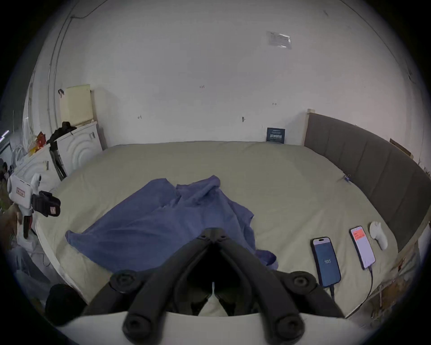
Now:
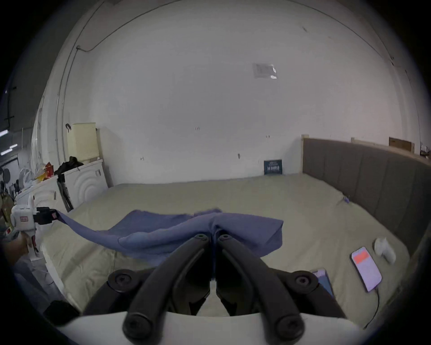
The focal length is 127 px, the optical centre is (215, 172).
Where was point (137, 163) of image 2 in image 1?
[133, 122]
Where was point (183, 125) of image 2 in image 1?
[187, 83]
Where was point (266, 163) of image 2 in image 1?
[269, 130]
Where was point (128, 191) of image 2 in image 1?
[124, 152]
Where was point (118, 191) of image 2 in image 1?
[113, 154]
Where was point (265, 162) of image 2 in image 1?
[269, 129]
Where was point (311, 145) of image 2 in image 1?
[315, 120]
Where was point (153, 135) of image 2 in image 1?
[153, 93]
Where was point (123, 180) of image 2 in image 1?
[119, 140]
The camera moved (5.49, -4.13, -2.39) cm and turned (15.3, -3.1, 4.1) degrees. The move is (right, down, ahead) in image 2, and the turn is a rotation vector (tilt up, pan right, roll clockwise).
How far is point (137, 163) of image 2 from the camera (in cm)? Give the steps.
Match in image 1: (133, 122)
Lens distortion: too large to triangulate
Depth by eye ≈ 121.0 cm
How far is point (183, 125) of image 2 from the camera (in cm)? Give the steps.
Match in image 1: (187, 83)
Lens distortion: too large to triangulate
Depth by eye ≈ 106.5 cm
